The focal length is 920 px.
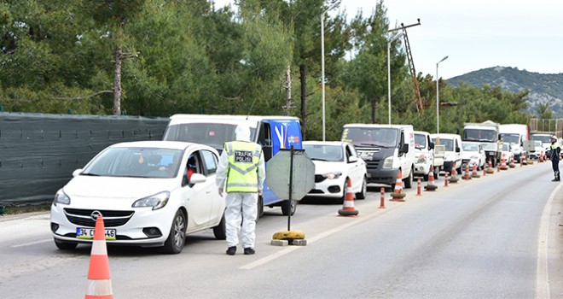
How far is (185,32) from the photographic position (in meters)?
42.8

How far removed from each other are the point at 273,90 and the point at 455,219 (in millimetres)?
22394

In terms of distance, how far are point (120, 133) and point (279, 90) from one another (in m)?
18.9

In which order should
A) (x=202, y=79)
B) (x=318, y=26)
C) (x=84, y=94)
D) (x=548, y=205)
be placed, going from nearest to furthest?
(x=548, y=205), (x=84, y=94), (x=202, y=79), (x=318, y=26)

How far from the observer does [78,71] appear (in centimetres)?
3509

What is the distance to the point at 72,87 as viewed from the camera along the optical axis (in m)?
35.0

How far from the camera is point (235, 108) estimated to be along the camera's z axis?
39906mm

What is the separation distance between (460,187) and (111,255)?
22.9 m

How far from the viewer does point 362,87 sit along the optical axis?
5653cm

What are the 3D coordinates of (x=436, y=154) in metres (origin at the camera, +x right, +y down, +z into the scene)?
(6.79, 0.21, 40.25)

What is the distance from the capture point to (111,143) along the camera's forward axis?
73.4 feet

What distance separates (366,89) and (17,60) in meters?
27.2

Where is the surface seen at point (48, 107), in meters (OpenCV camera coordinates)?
(-8.02, -1.45, 31.53)

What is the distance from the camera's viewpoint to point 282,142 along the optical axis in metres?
19.2

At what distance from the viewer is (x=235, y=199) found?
12258 mm

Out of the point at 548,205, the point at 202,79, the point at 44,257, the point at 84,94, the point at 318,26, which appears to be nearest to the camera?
the point at 44,257

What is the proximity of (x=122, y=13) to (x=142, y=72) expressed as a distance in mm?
8850

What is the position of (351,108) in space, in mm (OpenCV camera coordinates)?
(4759, -2798, 62031)

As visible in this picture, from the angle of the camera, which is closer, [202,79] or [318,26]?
[202,79]

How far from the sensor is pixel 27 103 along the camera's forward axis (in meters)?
31.7

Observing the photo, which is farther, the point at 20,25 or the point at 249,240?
the point at 20,25

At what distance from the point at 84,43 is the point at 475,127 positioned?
96.8ft

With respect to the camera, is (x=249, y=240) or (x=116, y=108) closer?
(x=249, y=240)
